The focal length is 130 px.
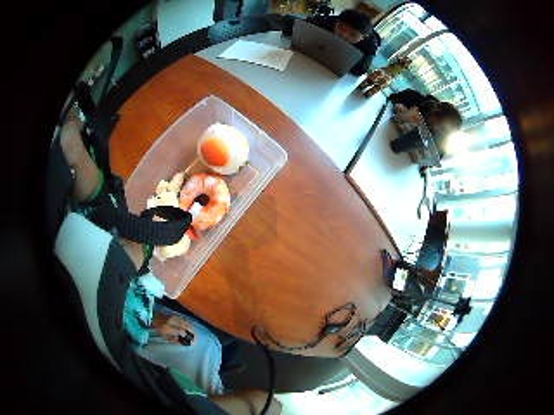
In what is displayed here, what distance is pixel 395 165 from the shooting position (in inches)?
19.18

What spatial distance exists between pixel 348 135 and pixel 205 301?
0.74 metres

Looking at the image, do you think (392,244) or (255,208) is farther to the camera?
(392,244)

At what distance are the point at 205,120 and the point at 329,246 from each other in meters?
0.47

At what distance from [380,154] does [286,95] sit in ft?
1.49

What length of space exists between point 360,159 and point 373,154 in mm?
93

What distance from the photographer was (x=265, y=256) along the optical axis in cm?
32.1

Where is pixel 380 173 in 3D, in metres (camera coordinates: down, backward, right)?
(-0.107, -0.446, 0.403)

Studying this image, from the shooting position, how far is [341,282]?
0.37m

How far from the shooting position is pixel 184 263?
9.41 inches

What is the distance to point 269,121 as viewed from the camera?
1.214 feet

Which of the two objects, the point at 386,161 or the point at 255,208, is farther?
the point at 386,161

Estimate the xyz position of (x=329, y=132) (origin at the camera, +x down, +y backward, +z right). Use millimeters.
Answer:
(-245, -422, 176)

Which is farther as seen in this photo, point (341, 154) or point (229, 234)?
point (341, 154)

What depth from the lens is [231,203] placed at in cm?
31.3

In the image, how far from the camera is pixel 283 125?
0.38 metres

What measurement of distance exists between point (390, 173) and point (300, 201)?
1.518 feet

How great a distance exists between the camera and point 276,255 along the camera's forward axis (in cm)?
32.9

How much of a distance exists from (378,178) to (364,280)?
404 mm

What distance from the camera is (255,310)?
0.29m

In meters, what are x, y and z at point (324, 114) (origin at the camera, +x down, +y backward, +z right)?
(-0.326, -0.430, 0.166)
